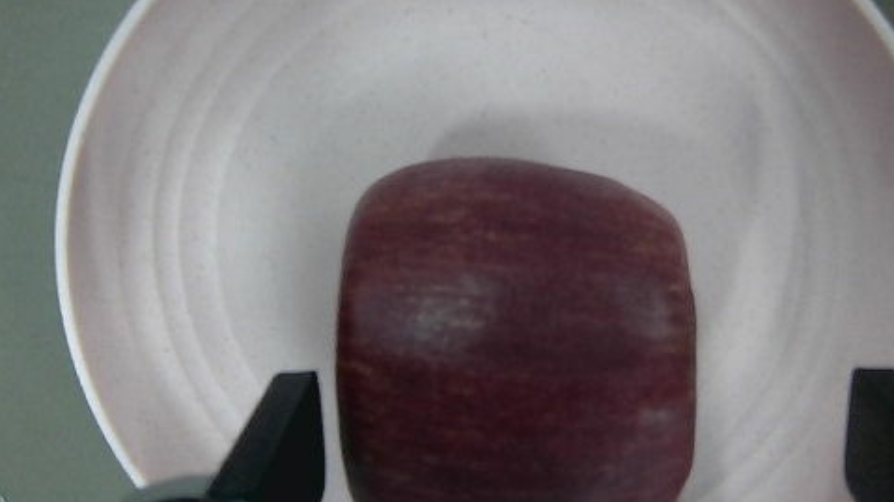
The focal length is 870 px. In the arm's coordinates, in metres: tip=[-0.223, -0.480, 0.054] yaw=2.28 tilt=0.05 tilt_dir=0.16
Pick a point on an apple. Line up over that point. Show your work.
Apple: pixel (517, 305)
Spot straight below the gripper: (582, 397)
Offset right in the image ≈ -0.010 m
Offset up in the image ≈ 0.023 m
Image right, in the arm's axes = (cos(yaw), sin(yaw)) = (cos(2.28), sin(2.28)) = (-0.651, 0.759)
Image up, in the arm's axes = (-sin(yaw), cos(yaw)) = (-0.759, -0.651)
Move = offset right × image right + offset up × image up = -0.010 × (-0.651, 0.759) + 0.023 × (-0.759, -0.651) = (-0.011, -0.023) m
Goal = tip + move = (-0.223, -0.480) + (-0.011, -0.023) = (-0.234, -0.503) m
Length of the move = √((-0.011)² + (-0.023)²) = 0.025 m
Lined up before the move (within 0.02 m)? 0.025 ≥ 0.02, so no
